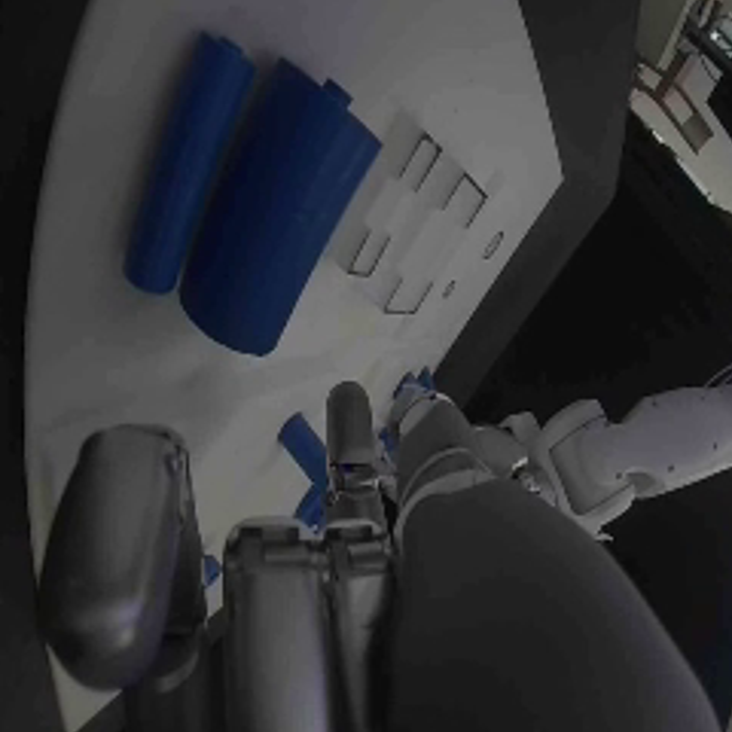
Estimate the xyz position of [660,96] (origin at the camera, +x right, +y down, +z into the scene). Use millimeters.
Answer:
(1802, -1576, 2146)

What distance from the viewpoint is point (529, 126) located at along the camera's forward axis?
0.243 m

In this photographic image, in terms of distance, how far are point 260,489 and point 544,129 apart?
26.5cm

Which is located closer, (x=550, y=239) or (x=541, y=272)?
(x=550, y=239)

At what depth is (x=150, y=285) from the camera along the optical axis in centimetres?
9.8

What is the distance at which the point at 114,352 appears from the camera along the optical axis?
11.3 cm

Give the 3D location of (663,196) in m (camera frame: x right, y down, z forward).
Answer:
(1.092, -0.598, 1.306)

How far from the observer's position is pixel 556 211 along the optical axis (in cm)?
42.5

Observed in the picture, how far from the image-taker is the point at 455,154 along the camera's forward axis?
203 mm

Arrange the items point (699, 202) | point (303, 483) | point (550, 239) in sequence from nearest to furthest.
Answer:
1. point (303, 483)
2. point (550, 239)
3. point (699, 202)

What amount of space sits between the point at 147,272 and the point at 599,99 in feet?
1.185

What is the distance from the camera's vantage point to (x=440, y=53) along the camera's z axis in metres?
0.147

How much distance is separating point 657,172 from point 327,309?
174.2 cm

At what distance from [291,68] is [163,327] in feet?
0.232

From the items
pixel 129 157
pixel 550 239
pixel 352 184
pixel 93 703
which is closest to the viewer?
pixel 129 157

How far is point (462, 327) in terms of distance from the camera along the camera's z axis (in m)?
0.412

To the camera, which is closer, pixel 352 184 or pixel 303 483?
pixel 352 184

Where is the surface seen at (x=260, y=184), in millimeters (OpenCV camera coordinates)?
(-26, -37, 102)

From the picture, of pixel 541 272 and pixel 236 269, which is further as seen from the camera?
pixel 541 272

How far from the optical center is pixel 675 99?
2.267 meters

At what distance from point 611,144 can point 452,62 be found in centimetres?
38.4

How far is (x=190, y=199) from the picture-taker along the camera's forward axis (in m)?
0.092

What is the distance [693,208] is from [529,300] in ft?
4.277
